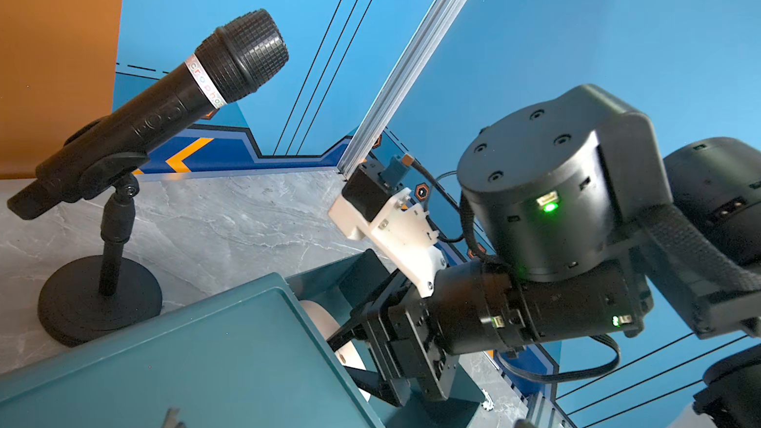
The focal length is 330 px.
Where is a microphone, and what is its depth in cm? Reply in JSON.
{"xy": [241, 55], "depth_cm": 23.1}
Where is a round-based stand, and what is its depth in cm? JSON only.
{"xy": [78, 314], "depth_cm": 34.7}
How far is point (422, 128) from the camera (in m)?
0.81
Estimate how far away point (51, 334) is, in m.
0.34
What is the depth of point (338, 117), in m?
0.79
